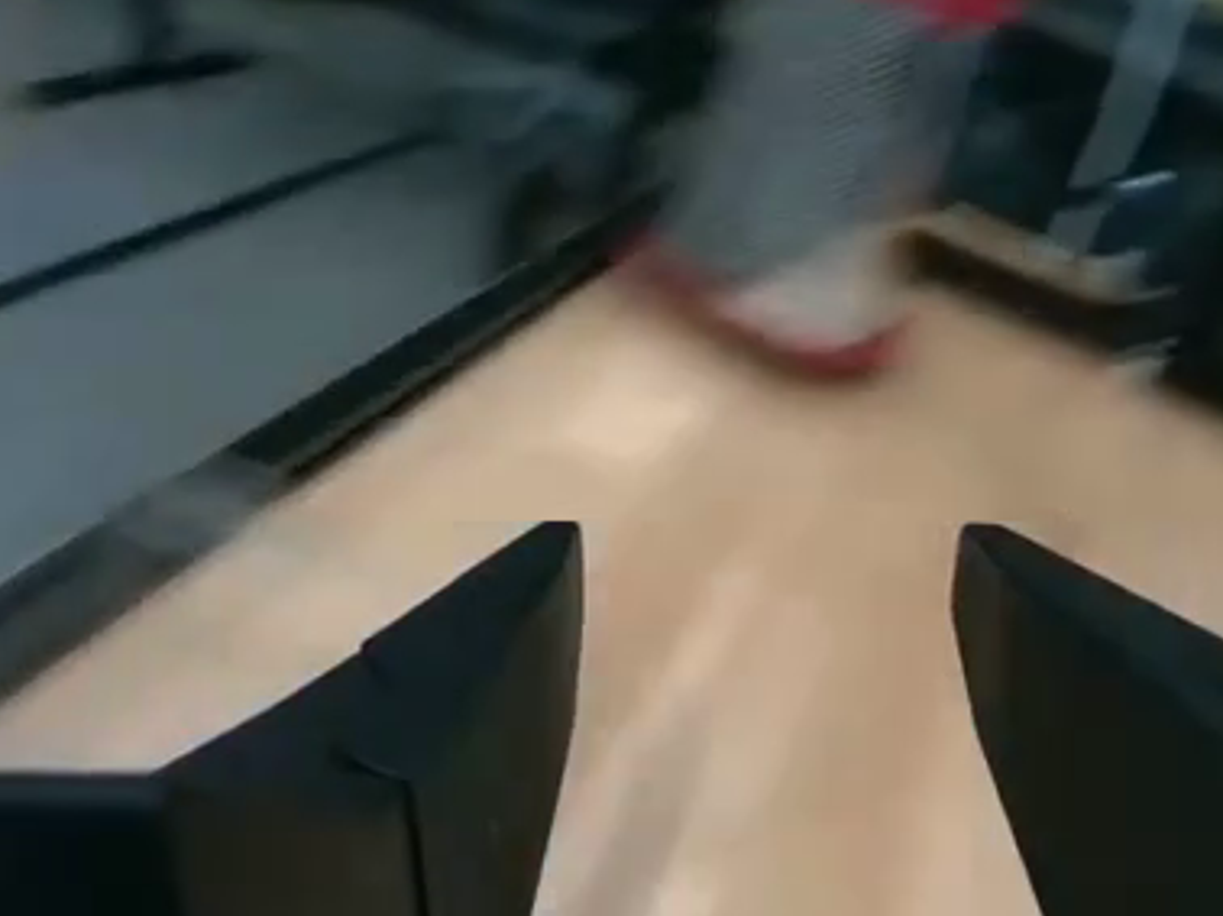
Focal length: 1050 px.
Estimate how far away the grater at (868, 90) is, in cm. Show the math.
Actual size ≈ 13.2 cm
Endpoints: (719, 34), (958, 124)
Size in the image = √((958 − 719)² + (124 − 34)²) = 255 px
Depth = focal length × actual size ÷ size in the image = 1050 × 13.2 ÷ 255 = 54.4 cm
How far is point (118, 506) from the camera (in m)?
0.343
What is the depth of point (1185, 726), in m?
0.066
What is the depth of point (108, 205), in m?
2.214
